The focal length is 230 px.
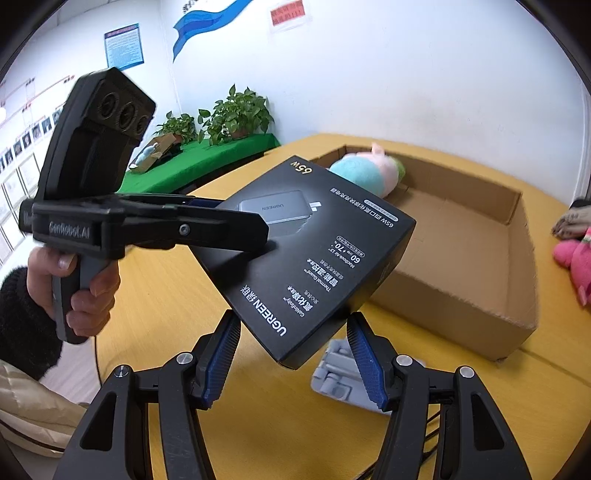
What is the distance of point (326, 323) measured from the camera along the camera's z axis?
8.9 centimetres

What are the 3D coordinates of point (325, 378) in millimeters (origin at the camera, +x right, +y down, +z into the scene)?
(31, 116, 188)

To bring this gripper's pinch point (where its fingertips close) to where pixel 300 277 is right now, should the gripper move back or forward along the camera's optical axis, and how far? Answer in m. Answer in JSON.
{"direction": "back", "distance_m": 0.032}

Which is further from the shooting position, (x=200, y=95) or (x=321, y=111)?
(x=200, y=95)

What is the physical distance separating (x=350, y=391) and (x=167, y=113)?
8.506ft

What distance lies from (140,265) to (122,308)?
0.397ft

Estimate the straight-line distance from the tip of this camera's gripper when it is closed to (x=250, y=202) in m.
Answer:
0.072

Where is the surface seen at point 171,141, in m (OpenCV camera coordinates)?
(-0.868, -0.811, 1.303)

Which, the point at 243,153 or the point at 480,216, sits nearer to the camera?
the point at 480,216

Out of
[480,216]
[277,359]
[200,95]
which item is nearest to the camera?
[277,359]

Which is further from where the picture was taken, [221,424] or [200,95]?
[200,95]

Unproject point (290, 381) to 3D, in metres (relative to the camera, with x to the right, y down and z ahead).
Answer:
(-0.002, 0.130, 0.205)

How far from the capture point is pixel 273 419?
175mm

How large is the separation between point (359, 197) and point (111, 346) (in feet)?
1.300

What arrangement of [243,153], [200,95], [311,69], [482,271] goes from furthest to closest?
[200,95]
[243,153]
[311,69]
[482,271]

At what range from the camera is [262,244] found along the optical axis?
110mm

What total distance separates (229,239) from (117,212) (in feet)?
0.174

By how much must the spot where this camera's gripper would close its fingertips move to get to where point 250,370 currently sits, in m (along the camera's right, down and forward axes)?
(-0.047, 0.089, 0.091)

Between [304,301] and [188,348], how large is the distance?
0.758ft

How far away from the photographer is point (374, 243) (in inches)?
3.91

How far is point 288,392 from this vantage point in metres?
0.197

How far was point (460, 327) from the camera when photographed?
0.173 meters

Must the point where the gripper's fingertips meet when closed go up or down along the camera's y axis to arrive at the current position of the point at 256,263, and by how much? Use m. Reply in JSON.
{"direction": "up", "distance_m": 0.032}

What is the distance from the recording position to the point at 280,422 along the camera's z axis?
0.172 meters

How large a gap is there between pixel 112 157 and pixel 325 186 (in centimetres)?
14.6

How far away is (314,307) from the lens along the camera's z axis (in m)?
0.089

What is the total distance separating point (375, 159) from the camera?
385 mm
